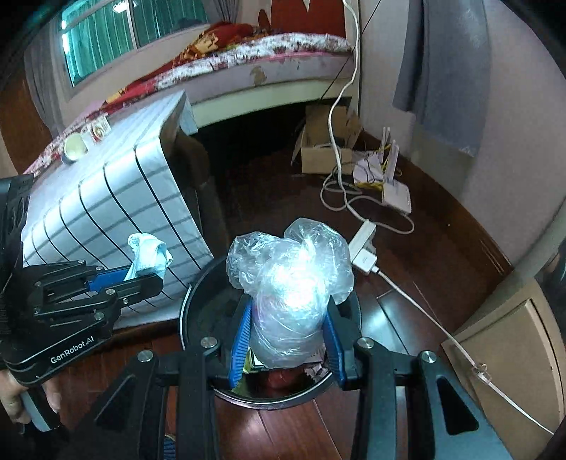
Distance of the surface at column 163, row 165 from the lens? Reply in plain English.
=> It's 0.194 m away.
nearer the camera? the surface at column 250, row 254 or the surface at column 283, row 173
Reply in plain English.
=> That would be the surface at column 250, row 254.
Which is closer: the surface at column 126, row 288, the surface at column 257, row 369? Reply in plain English.
=> That's the surface at column 126, row 288.
How much farther from the camera is the surface at column 404, row 82 than the surface at column 147, row 168? Reply in plain English.
=> About 0.218 m.
